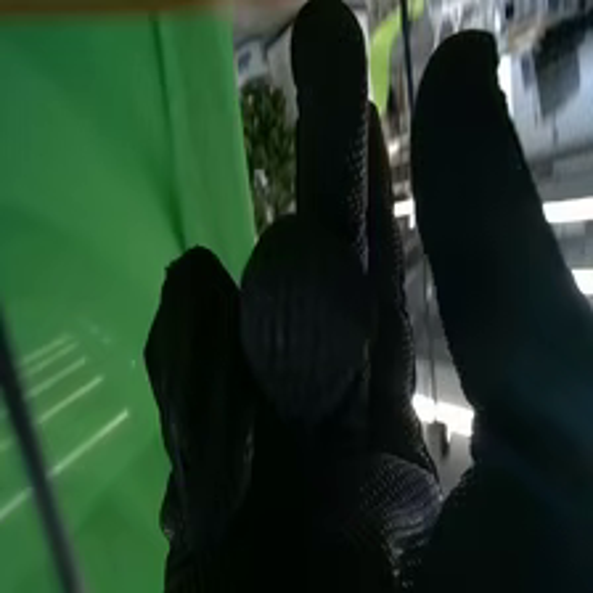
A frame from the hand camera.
[request] When you look at this photo, can you tell me which of the two, the point at [38, 353] or the point at [115, 480], is positioned farther away from the camera that took it?
[reply] Between the point at [38, 353] and the point at [115, 480], the one lying at greater depth is the point at [115, 480].
[request] The hanging green cloth at pixel [93, 199] is how far from the point at [17, 115]?
[reply] The segment joining the point at [17, 115] and the hanging green cloth at pixel [93, 199] has a length of 8.8 in.
[request] From where this photo was taken, how far away is the point at [165, 91]?
[reply] The point at [165, 91] lies at roughly 47.2 in from the camera.
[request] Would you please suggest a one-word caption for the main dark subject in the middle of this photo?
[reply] Gripper
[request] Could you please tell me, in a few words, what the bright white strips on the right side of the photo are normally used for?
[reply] Lighting up a room
[request] Range to the point at [157, 231]?
[reply] The z-distance from the camera to the point at [157, 231] is 46.5 in.
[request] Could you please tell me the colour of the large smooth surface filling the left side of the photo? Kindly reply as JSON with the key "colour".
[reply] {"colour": "green"}
